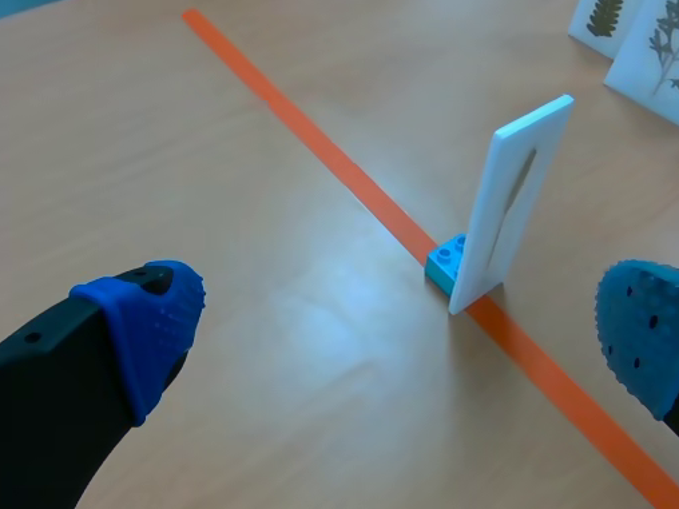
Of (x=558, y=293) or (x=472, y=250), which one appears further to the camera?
(x=558, y=293)

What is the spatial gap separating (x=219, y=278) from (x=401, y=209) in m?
0.14

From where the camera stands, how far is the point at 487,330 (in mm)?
323

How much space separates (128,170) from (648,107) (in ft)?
1.40

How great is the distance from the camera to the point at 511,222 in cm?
28.4

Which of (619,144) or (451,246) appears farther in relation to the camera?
(619,144)

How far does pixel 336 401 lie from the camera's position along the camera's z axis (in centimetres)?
30.3

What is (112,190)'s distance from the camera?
1.298 feet

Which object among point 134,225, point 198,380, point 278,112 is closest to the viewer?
point 198,380

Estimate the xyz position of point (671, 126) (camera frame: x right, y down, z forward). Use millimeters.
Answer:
(273, -106, 419)

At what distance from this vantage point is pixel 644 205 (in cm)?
37.4

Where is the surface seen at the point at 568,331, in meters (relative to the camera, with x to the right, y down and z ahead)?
(0.143, 0.048, 0.321)

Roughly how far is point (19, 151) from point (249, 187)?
0.623 feet

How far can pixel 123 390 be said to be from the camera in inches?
3.70

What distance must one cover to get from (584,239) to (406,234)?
12.4cm

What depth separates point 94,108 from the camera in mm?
444

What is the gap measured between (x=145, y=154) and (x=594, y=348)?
1.149ft

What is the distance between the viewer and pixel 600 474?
0.28 metres

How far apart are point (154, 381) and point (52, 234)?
0.32m

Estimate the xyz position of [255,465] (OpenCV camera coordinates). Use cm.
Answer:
(-4.5, 11.5, 28.5)

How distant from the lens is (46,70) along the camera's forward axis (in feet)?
1.56

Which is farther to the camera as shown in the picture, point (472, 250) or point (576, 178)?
point (576, 178)

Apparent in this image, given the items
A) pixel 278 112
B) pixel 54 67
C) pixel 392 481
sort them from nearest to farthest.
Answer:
pixel 392 481 → pixel 278 112 → pixel 54 67
